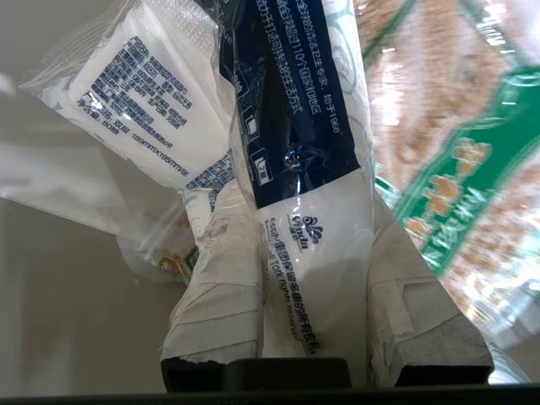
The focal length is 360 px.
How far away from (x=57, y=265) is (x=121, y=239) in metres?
0.034

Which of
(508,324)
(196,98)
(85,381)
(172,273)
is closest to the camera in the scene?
(196,98)

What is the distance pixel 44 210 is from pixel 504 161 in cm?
25.3

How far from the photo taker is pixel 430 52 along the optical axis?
152 millimetres

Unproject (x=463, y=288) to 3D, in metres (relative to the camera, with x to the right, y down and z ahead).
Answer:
(0.132, 0.059, 0.246)

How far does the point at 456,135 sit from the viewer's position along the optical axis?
0.595 feet

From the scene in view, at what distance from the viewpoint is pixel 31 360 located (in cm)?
14.6

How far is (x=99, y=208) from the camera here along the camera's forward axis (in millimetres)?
189

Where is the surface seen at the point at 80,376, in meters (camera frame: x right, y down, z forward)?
(-0.081, 0.075, 0.155)

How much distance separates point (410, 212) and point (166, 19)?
0.510ft

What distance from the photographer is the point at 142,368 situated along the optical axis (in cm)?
17.7

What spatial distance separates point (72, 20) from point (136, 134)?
0.056 m

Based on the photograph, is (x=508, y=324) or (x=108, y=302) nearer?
(x=108, y=302)

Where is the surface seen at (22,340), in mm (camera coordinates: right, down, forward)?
(-102, 57, 149)

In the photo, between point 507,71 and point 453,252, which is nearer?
point 507,71

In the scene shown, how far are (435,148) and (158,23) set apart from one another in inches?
5.55

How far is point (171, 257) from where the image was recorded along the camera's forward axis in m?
0.201

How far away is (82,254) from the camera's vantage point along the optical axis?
7.47 inches

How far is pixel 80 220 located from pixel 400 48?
176 mm

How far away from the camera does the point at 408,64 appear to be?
0.497 feet

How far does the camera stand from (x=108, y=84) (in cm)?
11.0

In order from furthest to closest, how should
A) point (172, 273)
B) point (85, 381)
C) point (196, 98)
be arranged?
1. point (172, 273)
2. point (85, 381)
3. point (196, 98)

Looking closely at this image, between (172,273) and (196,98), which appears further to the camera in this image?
(172,273)
